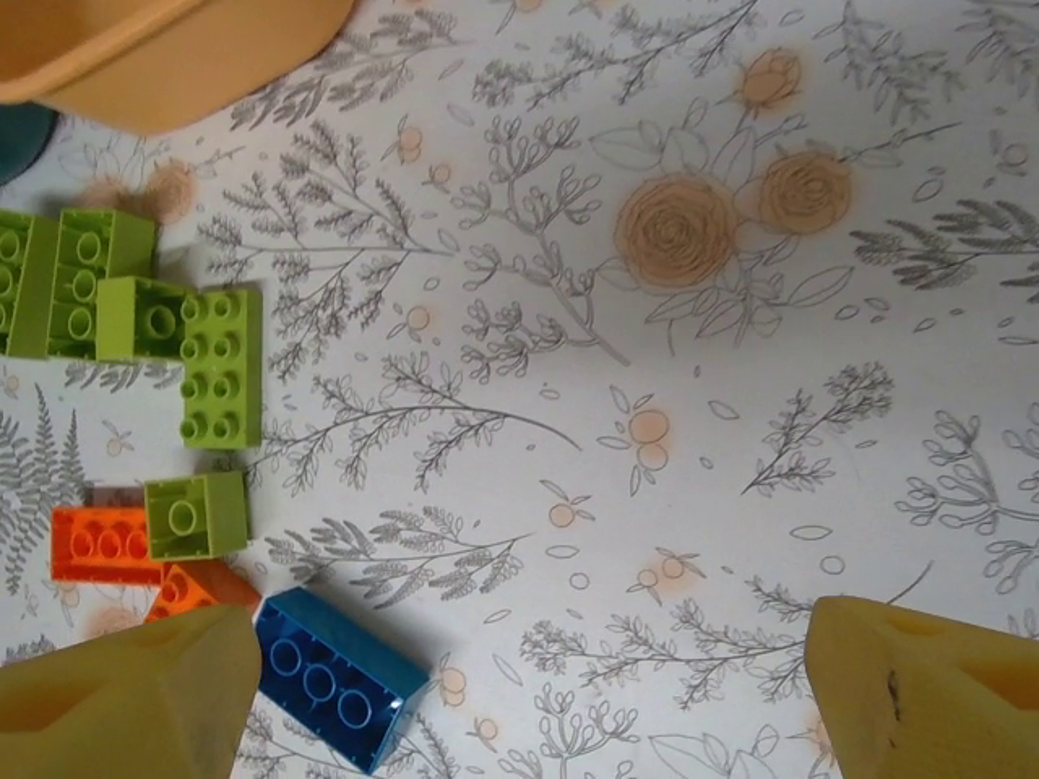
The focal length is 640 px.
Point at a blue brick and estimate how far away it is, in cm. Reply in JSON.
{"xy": [333, 677], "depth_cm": 21.8}
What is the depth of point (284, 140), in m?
0.26
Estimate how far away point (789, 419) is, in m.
0.20
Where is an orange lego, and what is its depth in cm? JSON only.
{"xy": [99, 544], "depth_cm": 26.6}
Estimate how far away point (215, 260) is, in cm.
26.9
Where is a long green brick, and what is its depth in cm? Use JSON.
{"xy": [26, 236], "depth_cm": 28.0}
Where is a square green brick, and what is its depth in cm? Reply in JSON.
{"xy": [197, 515], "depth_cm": 24.0}
